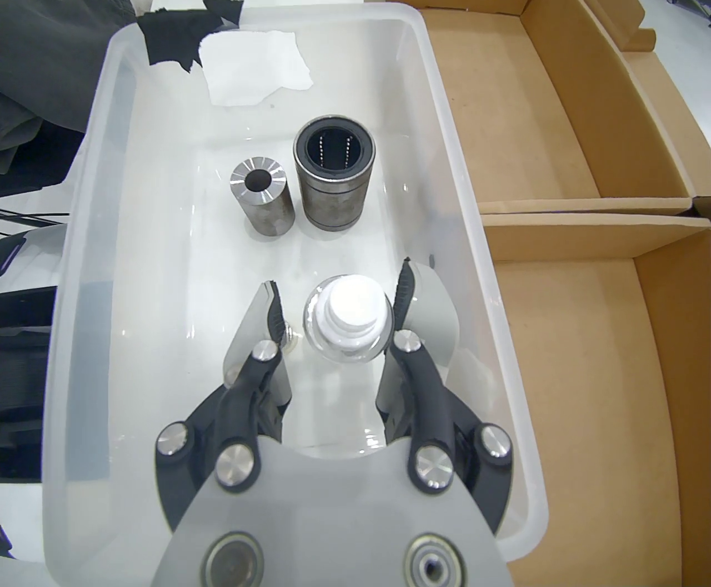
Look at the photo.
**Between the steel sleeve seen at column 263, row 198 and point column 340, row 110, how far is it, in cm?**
Going straight from point column 340, row 110 to the steel sleeve seen at column 263, row 198 covers 11.8 centimetres.

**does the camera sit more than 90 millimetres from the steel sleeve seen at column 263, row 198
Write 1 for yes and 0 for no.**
1

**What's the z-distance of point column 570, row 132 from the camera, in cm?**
Looking through the camera, point column 570, row 132 is about 26.2 centimetres away.

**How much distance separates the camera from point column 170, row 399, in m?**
In camera coordinates, point column 170, row 399 has a depth of 0.186 metres.

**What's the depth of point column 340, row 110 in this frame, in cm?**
In camera coordinates, point column 340, row 110 has a depth of 22.8 centimetres.

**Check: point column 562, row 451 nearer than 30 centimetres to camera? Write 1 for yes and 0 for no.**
1

